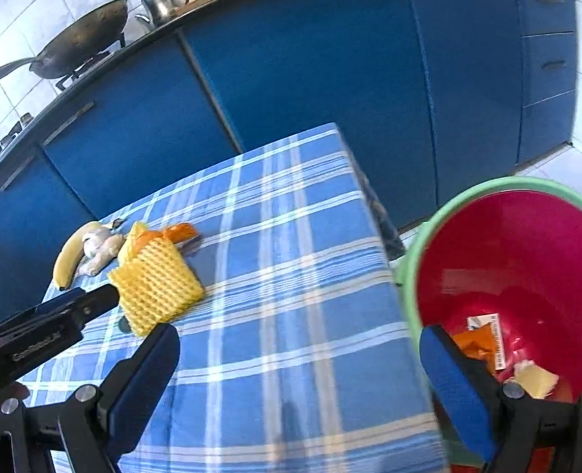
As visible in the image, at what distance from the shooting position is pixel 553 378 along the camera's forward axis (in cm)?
24.8

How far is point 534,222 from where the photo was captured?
0.262 m

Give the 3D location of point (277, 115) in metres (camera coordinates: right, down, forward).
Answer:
(-0.029, -0.249, 0.610)

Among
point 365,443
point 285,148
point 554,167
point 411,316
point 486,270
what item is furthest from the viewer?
point 554,167

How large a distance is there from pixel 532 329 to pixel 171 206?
56.1 centimetres

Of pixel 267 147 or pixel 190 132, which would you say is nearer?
pixel 267 147

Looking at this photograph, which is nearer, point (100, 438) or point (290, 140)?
point (100, 438)

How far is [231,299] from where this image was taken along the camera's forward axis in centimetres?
26.9

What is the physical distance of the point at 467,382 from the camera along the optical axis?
7.2 centimetres

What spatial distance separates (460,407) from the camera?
73 millimetres

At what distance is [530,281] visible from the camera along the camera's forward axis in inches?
12.23

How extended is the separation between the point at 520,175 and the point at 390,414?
111.2 cm

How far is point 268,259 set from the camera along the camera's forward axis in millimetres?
287

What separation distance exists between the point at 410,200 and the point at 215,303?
2.392ft

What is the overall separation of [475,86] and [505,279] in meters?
0.590

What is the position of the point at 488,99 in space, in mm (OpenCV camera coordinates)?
(547, -386, 683)

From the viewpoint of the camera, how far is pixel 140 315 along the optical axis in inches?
10.57

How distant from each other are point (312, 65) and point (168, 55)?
11.08 inches

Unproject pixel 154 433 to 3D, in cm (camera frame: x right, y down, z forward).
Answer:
(-11.2, 15.8, 19.8)

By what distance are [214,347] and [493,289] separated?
36.5 cm

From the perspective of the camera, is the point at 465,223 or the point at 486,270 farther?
the point at 486,270

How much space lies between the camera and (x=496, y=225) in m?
0.284

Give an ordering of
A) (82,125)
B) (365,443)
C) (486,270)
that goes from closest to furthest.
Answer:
1. (365,443)
2. (486,270)
3. (82,125)
